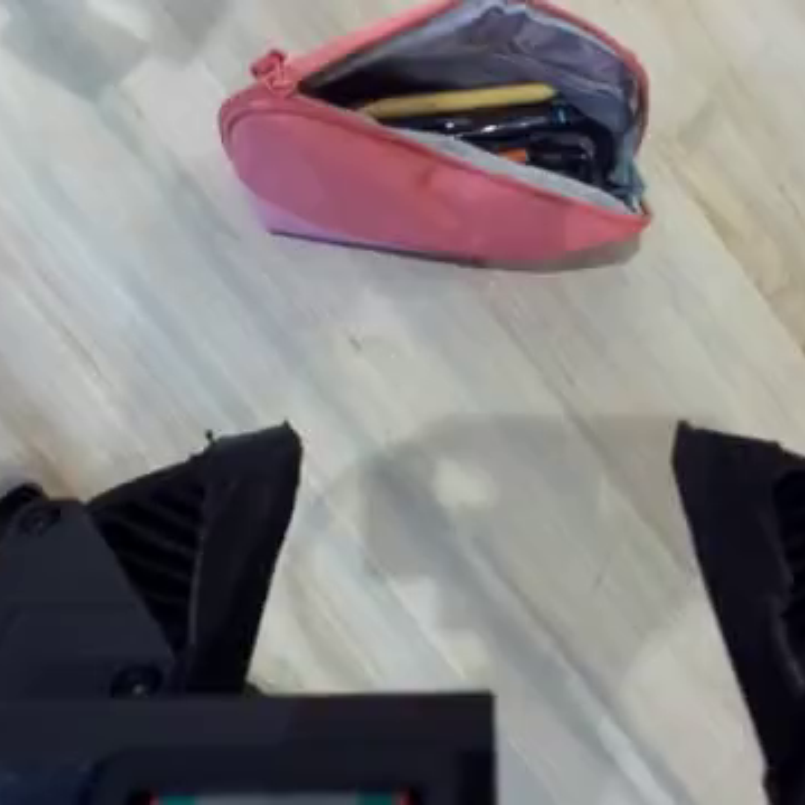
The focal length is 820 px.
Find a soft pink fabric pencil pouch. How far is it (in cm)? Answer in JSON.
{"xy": [361, 182], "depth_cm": 40.8}
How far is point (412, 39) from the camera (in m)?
0.39
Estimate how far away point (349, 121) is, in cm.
39.0
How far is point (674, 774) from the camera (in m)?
0.50
